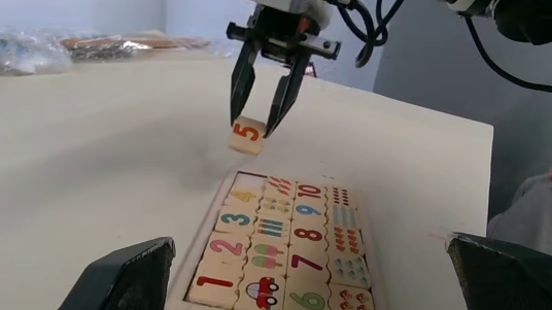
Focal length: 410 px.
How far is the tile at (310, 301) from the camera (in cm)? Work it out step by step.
Real size ≈ 2.6 cm
Opposite edges: (285, 297), (328, 304)
Apparent size = √((328 - 285)² + (304 - 297)²) = 44 px
Distance from the camera = focal length · real size / apparent size = 410 · 2.6 / 44 = 24.2 cm
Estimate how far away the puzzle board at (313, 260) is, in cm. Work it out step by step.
Real size ≈ 12.9 cm
Opposite edges: (195, 239), (378, 272)
Apparent size = √((378 - 195)² + (272 - 239)²) = 186 px
Distance from the camera = focal length · real size / apparent size = 410 · 12.9 / 186 = 28.4 cm
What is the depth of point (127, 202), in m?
0.304
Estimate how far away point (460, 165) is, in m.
0.517
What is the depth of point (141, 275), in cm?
8.1
